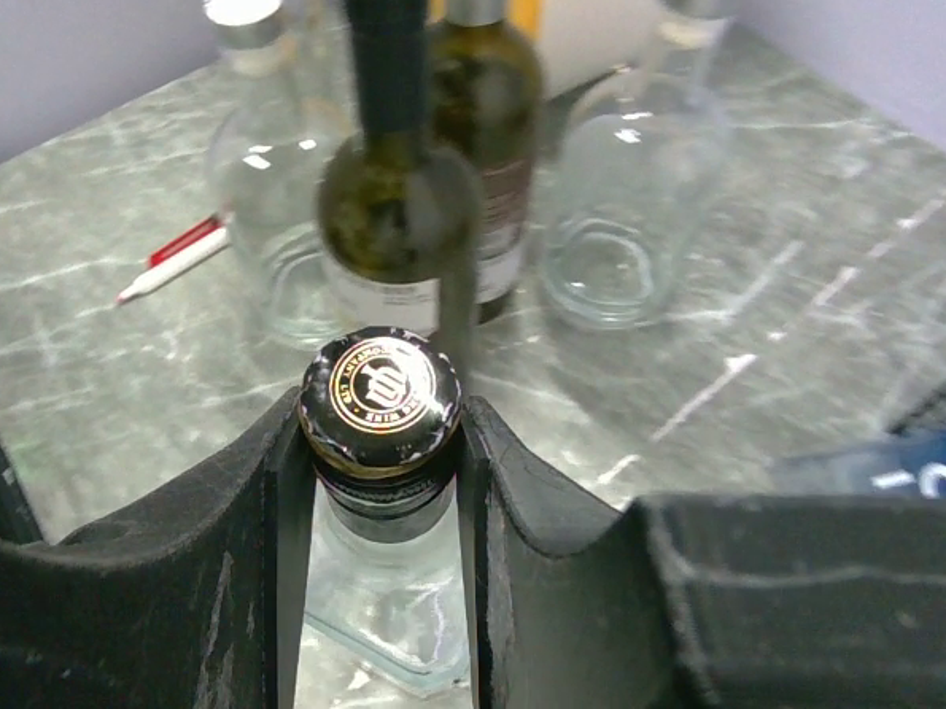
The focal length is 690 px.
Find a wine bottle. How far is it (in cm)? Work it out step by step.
Pixel: (398, 196)
Endpoints: (333, 157), (468, 163)
Apparent size = sqrt((468 - 333)**2 + (163 - 157)**2) = 135 px
Physical size ~ 5.5 cm
Depth = focal length * physical size / apparent size = 690 * 5.5 / 135 = 28.1 cm
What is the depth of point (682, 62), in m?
0.326
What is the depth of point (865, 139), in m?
0.562
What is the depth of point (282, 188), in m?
0.373
